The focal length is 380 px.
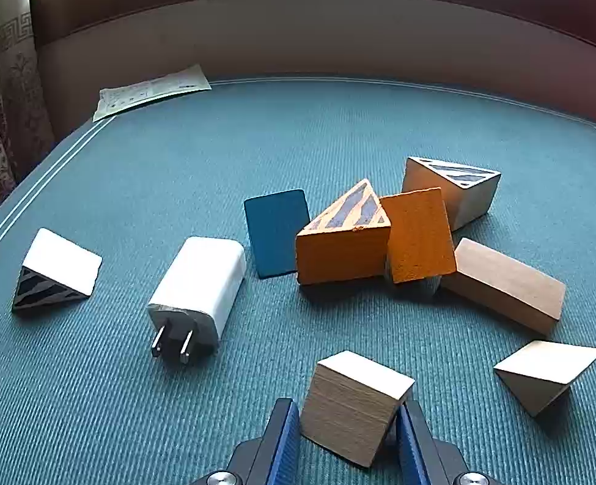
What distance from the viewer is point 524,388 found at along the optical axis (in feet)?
0.386

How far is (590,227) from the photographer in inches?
8.33

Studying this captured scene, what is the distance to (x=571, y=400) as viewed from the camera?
0.382ft

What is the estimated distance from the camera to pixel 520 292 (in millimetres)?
148

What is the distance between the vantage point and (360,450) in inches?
4.22

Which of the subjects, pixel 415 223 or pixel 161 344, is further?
pixel 415 223

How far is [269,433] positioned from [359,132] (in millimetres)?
266

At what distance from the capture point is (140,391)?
0.133 meters

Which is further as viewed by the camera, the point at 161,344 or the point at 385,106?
the point at 385,106

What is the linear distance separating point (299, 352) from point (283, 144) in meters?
0.190

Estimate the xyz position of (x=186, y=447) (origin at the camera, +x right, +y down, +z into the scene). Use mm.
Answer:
(-42, 70, 115)

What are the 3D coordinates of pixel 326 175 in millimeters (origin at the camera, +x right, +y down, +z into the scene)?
(18, -45, 251)

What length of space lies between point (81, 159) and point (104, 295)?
0.199 m

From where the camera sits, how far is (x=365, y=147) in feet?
0.940

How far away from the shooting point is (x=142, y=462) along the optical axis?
11.0cm

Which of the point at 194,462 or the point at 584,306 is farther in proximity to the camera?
the point at 584,306

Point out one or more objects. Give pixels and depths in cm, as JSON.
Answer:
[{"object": "white charger", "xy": [201, 292], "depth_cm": 14.4}, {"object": "green desk", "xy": [39, 448], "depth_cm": 11.1}, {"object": "blue card", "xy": [277, 233], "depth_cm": 18.1}, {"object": "pale wedge", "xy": [549, 375], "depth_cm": 10.8}, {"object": "brown block", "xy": [510, 286], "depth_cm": 15.1}, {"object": "plain wooden block", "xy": [355, 414], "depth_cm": 11.0}]

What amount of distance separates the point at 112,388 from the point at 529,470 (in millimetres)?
167
